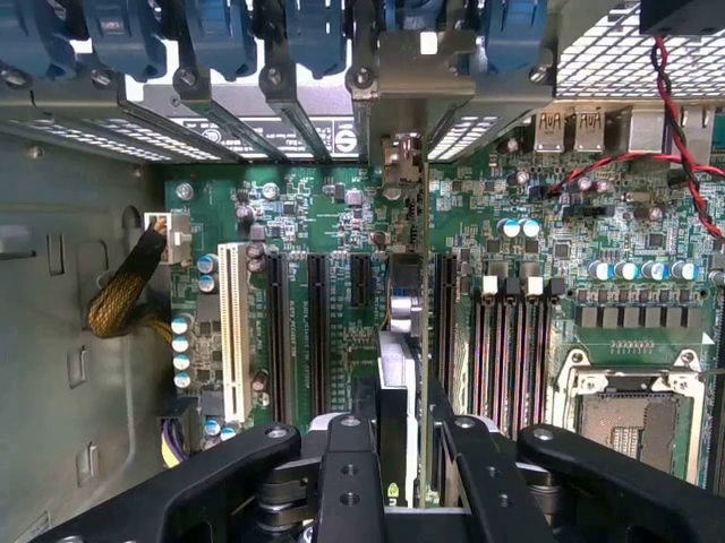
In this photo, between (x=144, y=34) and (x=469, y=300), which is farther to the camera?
(x=469, y=300)

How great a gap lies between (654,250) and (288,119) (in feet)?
0.622

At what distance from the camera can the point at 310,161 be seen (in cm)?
21.0

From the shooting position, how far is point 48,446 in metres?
0.150

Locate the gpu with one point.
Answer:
(400,328)

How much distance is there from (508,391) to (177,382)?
16.4 centimetres

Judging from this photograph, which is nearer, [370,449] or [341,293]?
[370,449]

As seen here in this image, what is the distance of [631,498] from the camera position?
8.3 cm

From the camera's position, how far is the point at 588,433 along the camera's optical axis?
0.225 metres

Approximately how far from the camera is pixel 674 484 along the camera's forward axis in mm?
83

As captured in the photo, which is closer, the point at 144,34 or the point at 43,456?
the point at 144,34

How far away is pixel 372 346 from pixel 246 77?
150 millimetres

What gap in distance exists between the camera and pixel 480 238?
21.6cm

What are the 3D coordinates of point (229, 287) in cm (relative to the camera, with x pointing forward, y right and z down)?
(20.7, -6.1, 0.5)

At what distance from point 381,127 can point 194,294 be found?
135 millimetres

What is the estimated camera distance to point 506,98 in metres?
0.103

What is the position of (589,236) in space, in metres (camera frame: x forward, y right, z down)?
(0.215, 0.111, -0.019)

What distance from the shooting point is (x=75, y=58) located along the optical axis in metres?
0.099

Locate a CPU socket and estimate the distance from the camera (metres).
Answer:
(634, 419), 0.223 metres
